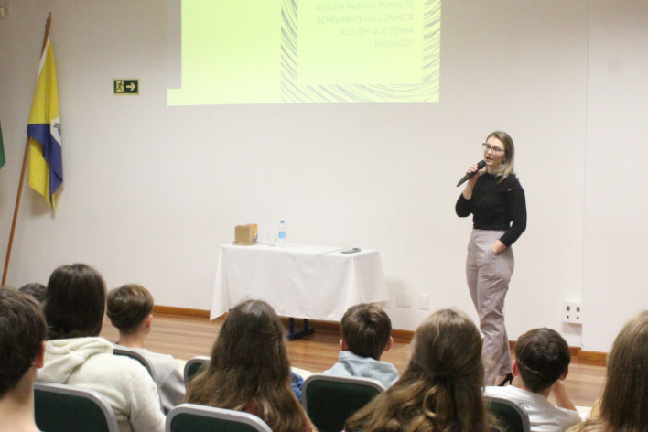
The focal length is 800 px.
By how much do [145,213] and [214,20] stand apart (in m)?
1.75

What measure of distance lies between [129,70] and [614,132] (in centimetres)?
394

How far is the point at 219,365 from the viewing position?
215cm

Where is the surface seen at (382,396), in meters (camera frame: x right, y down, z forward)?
(0.14, 0.42, 1.88)

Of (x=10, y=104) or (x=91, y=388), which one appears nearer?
(x=91, y=388)

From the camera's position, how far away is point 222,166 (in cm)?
661

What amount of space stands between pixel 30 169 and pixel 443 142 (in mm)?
3677

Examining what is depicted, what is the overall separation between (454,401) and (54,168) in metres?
5.99

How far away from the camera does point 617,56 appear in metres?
5.30

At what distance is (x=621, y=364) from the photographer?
67.4 inches

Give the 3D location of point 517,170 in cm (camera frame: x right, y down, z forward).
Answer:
(136, -32, 571)

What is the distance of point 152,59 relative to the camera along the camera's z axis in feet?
22.2

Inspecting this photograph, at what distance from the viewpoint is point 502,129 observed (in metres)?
5.73

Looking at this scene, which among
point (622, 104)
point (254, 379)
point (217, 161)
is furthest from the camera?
point (217, 161)

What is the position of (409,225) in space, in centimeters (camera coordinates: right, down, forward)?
(64, 7, 601)

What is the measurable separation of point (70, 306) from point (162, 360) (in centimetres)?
42

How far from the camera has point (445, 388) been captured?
5.92 feet

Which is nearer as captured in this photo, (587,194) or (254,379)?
(254,379)

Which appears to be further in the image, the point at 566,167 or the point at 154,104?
the point at 154,104

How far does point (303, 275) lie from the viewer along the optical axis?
19.0ft

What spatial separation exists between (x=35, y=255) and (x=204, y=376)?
18.9ft

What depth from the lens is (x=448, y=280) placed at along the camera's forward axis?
5937mm

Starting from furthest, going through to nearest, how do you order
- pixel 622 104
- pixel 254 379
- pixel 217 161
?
pixel 217 161
pixel 622 104
pixel 254 379
